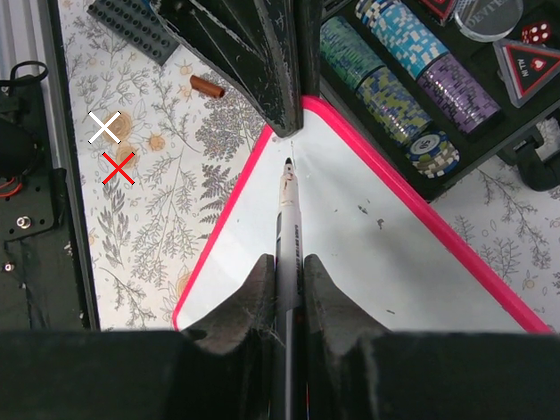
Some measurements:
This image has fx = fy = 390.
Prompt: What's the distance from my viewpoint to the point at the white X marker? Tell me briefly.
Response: Depth: 465 millimetres.

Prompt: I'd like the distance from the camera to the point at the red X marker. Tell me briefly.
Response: 453 millimetres or so.

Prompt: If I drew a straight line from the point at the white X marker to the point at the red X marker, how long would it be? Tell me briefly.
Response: Roughly 56 millimetres in a straight line.

